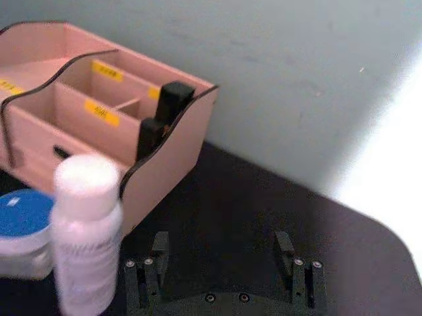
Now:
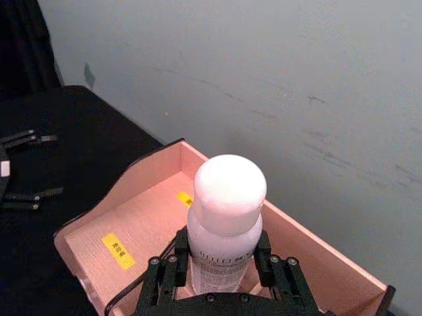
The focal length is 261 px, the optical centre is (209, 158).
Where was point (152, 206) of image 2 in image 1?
[39, 71]
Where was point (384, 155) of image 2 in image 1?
[214, 28]
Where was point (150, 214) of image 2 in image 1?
[38, 74]
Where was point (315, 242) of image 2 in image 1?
[172, 72]
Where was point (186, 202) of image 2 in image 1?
hidden
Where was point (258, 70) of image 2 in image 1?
out of view
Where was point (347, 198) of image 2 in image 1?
[198, 71]
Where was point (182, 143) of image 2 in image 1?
[65, 26]
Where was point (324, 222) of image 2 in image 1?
hidden
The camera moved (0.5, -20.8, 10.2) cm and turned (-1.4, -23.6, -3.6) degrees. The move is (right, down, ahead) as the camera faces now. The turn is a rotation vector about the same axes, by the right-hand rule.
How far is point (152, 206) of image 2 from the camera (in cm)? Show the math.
Match in image 1: (39, 71)
Lens distortion: small
With the camera's turn undone = (39, 71) rotated by (1.4, 23.6, 3.6) degrees = (170, 71)
Parallax in y = 71 − 206 = -135 px
Pixels from centre = 71 − 158 = -87 px
Depth = (focal length × move down − pixels from centre × move ahead) ÷ parallax = (261 × (-20.8) − (-87) × 10.2) ÷ (-135) = (-5428.8 − (-887.4)) ÷ (-135) = -4541.4 ÷ (-135) = 33.6 cm
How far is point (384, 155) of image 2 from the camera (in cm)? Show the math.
Match in image 1: (214, 28)
Lens distortion: small
With the camera's turn undone = (214, 28) rotated by (1.4, 23.6, 3.6) degrees = (340, 9)
Parallax in y = 9 − 155 = -146 px
Pixels from centre = 9 − 158 = -149 px
Depth = (focal length × move down − pixels from centre × move ahead) ÷ parallax = (261 × (-20.8) − (-149) × 10.2) ÷ (-146) = (-5428.8 − (-1519.8)) ÷ (-146) = -3909 ÷ (-146) = 26.8 cm
